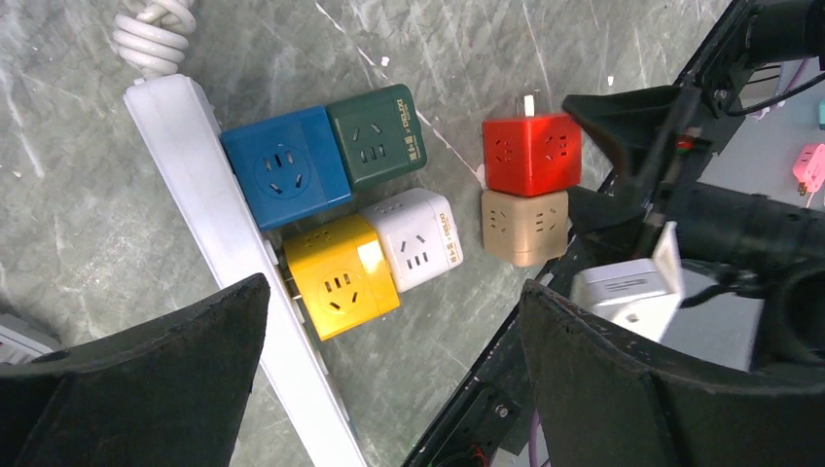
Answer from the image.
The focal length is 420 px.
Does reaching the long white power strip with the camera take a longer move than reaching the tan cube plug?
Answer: No
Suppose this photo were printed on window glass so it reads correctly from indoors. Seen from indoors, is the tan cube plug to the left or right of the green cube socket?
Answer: Right
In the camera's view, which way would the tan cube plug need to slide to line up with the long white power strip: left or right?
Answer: Left
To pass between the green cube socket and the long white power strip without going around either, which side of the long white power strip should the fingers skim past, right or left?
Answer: Right
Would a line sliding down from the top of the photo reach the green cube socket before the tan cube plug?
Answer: Yes
